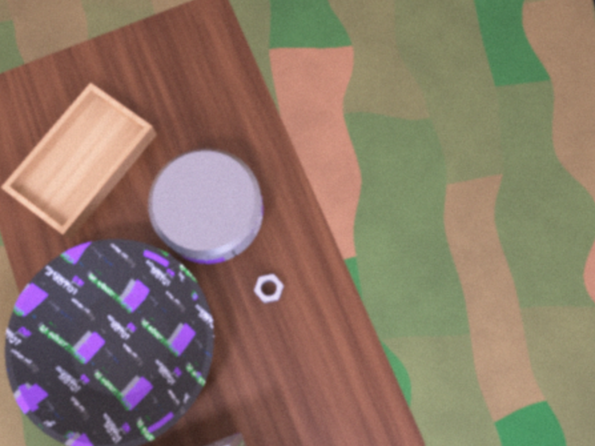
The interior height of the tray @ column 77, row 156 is 13 millimeters.
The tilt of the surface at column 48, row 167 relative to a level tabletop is 1°.
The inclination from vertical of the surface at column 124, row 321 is 90°.
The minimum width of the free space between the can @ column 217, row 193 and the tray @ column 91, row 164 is 34 millimeters.
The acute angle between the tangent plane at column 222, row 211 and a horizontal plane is 0°.
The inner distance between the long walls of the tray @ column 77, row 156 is 56 millimeters.
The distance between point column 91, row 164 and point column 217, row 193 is 117 millimeters.
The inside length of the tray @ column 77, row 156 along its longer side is 101 millimeters.
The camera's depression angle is 76°.
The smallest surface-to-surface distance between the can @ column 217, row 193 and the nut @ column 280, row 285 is 25 millimeters.
